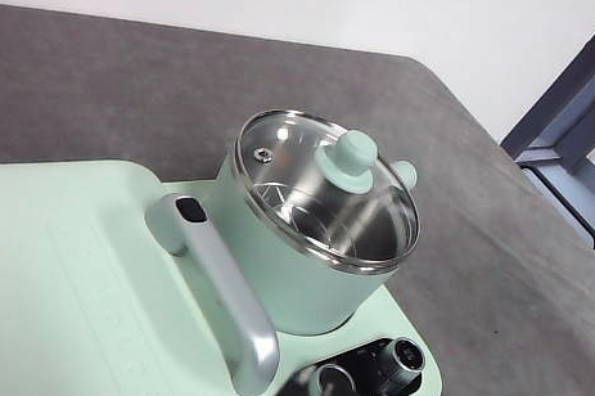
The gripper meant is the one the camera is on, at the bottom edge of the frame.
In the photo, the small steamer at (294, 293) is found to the left of the gripper.
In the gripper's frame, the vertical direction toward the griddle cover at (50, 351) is down.
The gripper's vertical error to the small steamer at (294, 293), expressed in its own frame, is 101 mm down.
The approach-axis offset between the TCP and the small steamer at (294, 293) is 266 mm.
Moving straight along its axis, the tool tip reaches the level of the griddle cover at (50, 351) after 166 mm.
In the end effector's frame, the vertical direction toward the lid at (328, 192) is down.
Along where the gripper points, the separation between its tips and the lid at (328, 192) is 315 mm.
